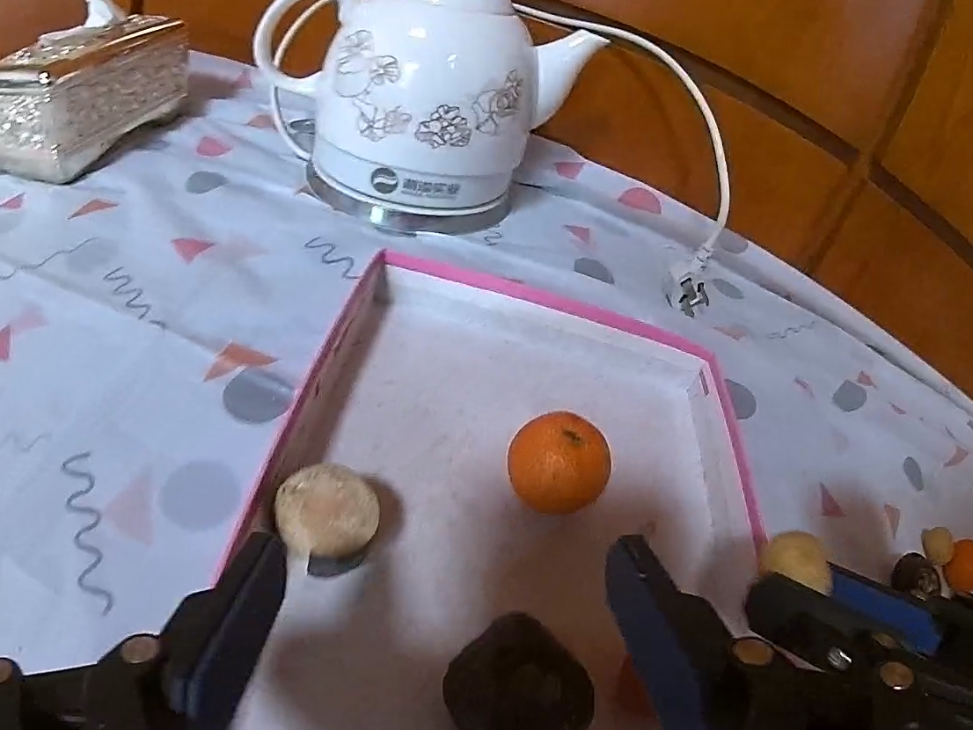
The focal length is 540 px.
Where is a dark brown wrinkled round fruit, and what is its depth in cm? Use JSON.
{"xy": [519, 699], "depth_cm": 13.1}
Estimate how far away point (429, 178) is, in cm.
32.0
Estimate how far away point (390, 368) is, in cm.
24.8
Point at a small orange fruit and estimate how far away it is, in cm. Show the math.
Location: (559, 454)
Edges: (509, 479), (608, 446)
Span in pixels = sqrt((608 - 509)^2 + (479 - 446)^2) = 104 px
Physical span ≈ 3.9 cm
Depth = focal length * physical span / span in pixels = 540 * 3.9 / 104 = 20.2 cm
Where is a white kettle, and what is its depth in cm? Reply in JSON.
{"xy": [431, 88], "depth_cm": 27.8}
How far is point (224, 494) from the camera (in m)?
0.189
